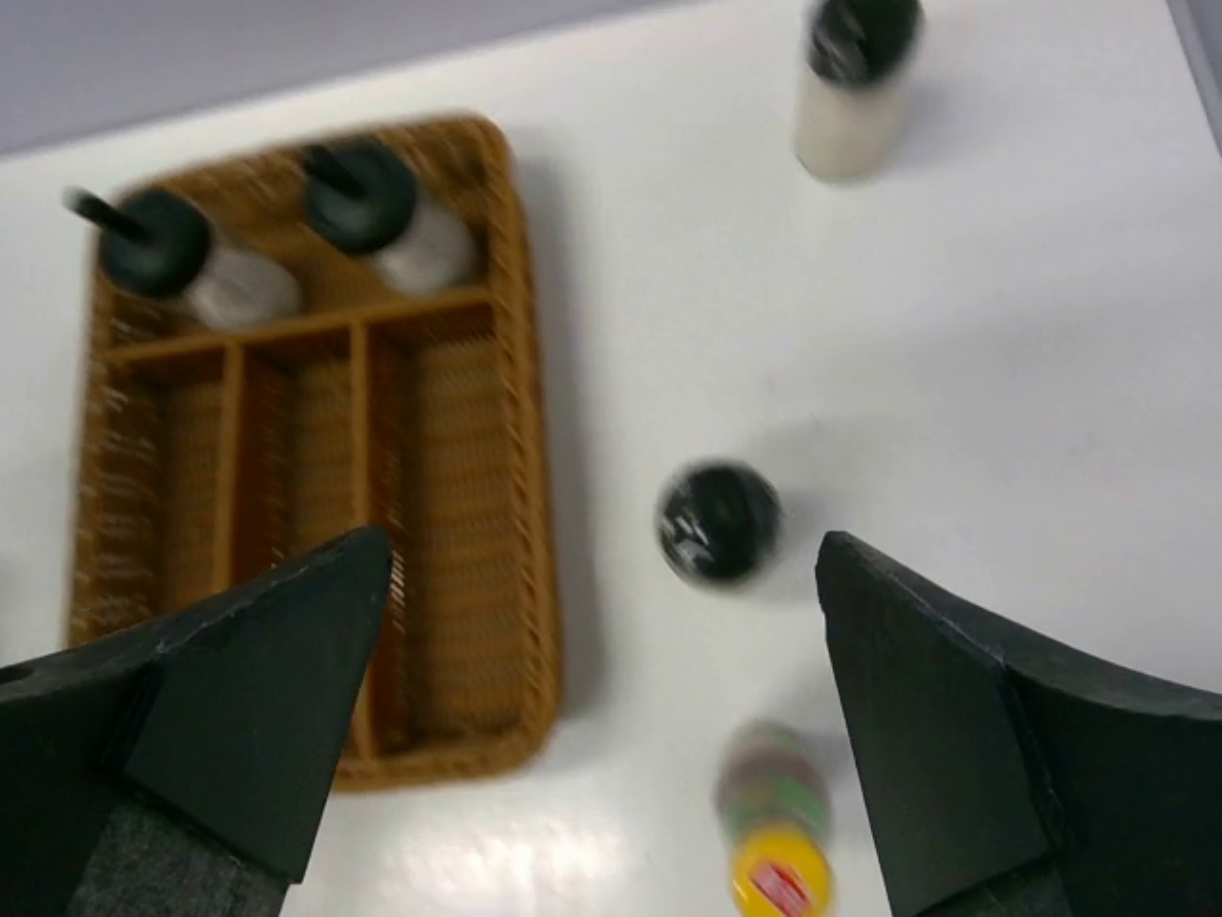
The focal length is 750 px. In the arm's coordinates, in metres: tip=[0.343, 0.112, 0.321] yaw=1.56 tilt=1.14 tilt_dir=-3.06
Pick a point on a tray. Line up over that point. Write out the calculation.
Tray: pixel (388, 409)
Going straight down, the gripper lands at: (722, 616)
Error right in the picture ≈ -0.201 m
Error up in the picture ≈ 0.124 m
Picture right, in the arm's axes = (cos(yaw), sin(yaw)) = (cos(1.56), sin(1.56)) = (0.011, 1.000)
Picture up, in the arm's axes = (-sin(yaw), cos(yaw)) = (-1.000, 0.011)
Move = error right × picture right + error up × picture up = -0.201 × (0.011, 1.000) + 0.124 × (-1.000, 0.011) = (-0.126, -0.200) m
Goal = tip + move = (0.343, 0.112) + (-0.126, -0.200) = (0.217, -0.088) m
Distance to move = √((-0.126)² + (-0.200)²) = 0.236 m
Already lined up (within 0.02 m)? 0.236 ≥ 0.02, so no
